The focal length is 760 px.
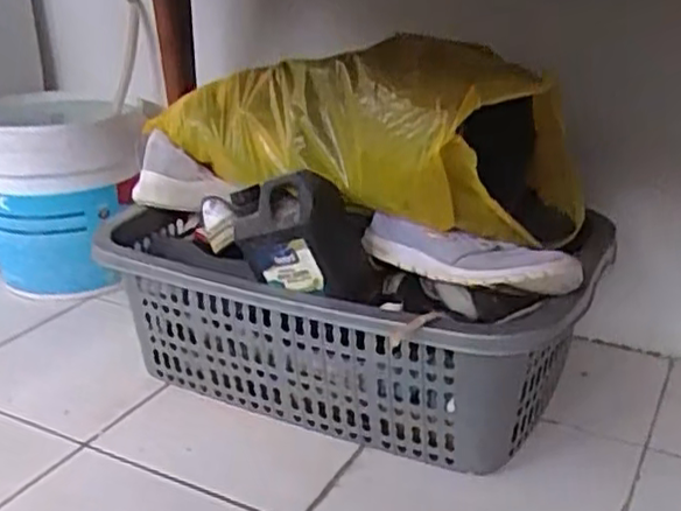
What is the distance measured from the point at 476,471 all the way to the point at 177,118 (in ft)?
1.84

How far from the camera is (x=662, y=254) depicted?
95.2 cm

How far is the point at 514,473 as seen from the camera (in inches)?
32.48

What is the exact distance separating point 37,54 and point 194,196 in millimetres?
599

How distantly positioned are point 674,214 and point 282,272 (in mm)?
482

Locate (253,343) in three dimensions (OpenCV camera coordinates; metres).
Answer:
(-0.100, 0.101, 0.878)

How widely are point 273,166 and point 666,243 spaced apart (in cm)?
50.2

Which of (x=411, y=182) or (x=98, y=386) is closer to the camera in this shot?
(x=411, y=182)

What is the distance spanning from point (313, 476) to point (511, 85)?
52.5 cm

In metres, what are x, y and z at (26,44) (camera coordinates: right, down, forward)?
(-0.540, -0.362, 1.332)

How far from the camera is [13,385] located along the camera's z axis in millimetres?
1273

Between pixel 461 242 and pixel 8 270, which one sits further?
pixel 8 270

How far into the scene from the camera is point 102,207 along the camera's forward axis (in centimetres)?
118.5

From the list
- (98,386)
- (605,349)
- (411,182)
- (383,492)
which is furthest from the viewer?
(98,386)

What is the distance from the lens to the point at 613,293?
101.8 centimetres

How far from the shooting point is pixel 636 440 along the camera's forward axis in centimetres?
87.0

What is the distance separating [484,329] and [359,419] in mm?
210

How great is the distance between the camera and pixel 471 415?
2.587 feet

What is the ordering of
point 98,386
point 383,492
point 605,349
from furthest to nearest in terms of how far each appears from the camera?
point 98,386 → point 605,349 → point 383,492

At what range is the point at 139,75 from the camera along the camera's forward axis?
1224 millimetres

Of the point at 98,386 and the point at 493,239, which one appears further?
the point at 98,386

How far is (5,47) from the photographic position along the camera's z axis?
1.27 meters

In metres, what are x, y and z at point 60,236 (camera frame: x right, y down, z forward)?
(-0.435, -0.030, 1.201)
